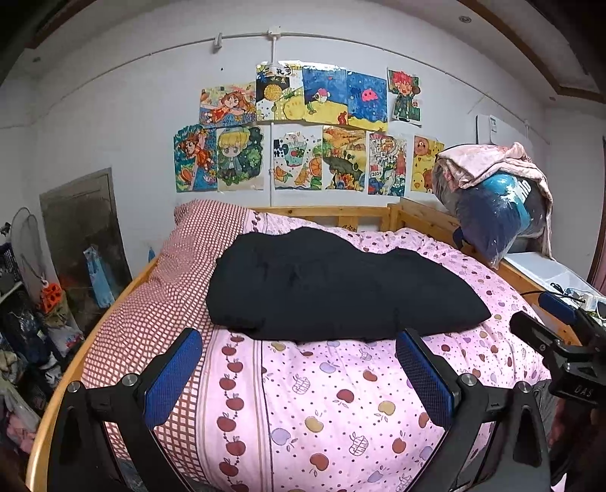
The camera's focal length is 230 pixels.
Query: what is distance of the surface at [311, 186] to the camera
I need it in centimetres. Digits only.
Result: 123.7
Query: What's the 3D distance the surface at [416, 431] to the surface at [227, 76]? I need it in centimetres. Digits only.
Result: 147.7
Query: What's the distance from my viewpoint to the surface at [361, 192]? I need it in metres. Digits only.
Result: 1.281
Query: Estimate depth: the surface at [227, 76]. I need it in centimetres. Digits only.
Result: 90.2
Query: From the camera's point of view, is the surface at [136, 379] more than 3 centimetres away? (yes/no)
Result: Yes
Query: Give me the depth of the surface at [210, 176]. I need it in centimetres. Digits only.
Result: 113.7
